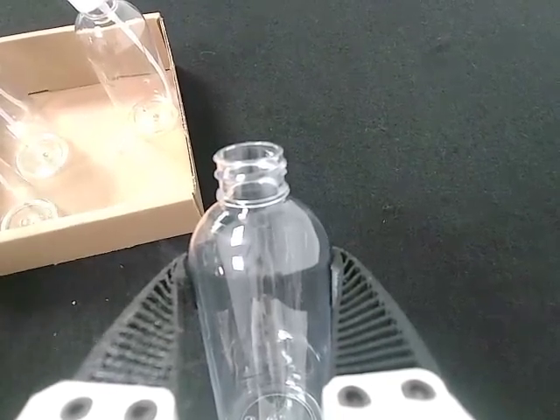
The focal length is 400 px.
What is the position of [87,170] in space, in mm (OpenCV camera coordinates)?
(-138, -27, 292)

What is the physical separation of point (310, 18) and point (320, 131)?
115 mm

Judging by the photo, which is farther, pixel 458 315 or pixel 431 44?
pixel 431 44

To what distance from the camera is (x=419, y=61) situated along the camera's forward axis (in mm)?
323

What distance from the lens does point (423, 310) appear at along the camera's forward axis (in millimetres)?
246

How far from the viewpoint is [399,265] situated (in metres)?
0.258

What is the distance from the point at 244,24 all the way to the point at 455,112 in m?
0.189

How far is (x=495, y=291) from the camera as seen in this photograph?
0.250 metres

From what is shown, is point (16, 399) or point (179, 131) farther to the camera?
point (179, 131)

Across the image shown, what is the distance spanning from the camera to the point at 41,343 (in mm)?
244

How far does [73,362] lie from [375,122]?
0.261 meters

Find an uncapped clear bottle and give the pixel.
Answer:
(258,262)

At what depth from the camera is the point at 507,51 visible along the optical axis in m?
0.325

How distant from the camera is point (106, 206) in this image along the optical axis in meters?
0.280

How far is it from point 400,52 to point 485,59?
68 mm

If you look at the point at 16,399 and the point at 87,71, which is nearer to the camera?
the point at 16,399

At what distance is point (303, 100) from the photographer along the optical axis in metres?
0.311

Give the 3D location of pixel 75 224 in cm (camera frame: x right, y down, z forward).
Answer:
(-11.4, 1.0, 22.8)
